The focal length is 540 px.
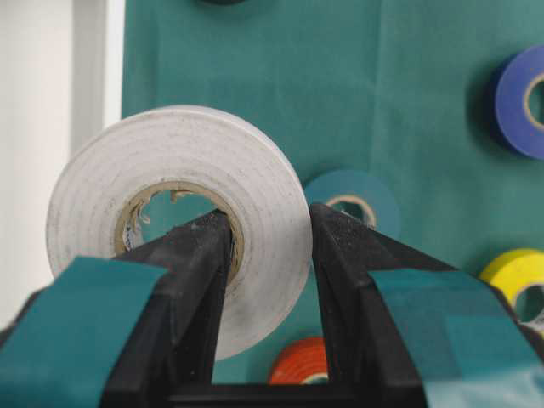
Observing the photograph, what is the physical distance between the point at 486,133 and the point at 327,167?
11.2 centimetres

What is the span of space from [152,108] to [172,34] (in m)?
0.050

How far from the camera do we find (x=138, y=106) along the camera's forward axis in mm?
360

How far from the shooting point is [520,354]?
8.6 centimetres

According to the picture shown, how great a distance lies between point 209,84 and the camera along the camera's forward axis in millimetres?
360

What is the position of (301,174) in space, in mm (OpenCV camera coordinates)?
(26, -17, 367)

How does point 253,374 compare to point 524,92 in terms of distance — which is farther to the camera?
point 253,374

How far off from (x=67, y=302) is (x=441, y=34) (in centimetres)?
33.6

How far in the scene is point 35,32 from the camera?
351mm

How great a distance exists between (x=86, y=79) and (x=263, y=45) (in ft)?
0.391

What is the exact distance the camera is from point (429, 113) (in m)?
0.366

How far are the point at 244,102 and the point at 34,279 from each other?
275mm

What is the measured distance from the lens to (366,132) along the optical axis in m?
0.366

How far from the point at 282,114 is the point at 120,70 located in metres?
0.109

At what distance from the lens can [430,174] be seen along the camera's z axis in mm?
370

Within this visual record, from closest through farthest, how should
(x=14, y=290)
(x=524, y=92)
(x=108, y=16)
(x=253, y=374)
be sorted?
(x=14, y=290) < (x=108, y=16) < (x=524, y=92) < (x=253, y=374)

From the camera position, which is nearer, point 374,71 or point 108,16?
point 108,16

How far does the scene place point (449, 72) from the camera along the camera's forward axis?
14.35 inches

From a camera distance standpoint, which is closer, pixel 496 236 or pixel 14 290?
pixel 14 290

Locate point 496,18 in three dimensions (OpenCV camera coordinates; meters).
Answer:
(0.157, -0.123, 0.363)

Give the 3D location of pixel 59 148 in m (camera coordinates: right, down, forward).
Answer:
(-0.135, -0.034, 0.358)

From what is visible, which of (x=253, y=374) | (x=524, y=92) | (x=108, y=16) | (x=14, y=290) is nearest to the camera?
(x=14, y=290)

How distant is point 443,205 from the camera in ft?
1.220
